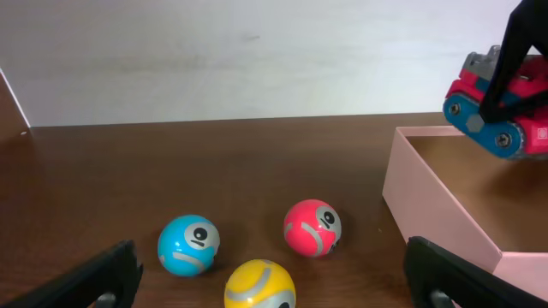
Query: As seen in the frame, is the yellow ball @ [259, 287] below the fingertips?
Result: Yes.
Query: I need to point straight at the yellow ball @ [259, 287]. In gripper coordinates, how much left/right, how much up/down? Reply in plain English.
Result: It's 1.1 cm left and 10.9 cm down.
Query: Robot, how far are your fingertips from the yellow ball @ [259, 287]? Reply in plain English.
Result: 13.1 cm, roughly.
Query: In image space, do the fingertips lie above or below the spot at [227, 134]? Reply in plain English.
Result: In the 2D image, the fingertips are below the spot at [227, 134].
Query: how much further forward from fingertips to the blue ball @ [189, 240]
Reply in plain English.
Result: 12.0 cm forward.
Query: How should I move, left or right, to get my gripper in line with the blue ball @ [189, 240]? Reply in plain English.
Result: Confirmed: left.
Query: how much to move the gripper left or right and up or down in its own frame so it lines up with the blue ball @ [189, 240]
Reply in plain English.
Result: Go 7.7 cm left and 10.8 cm down.
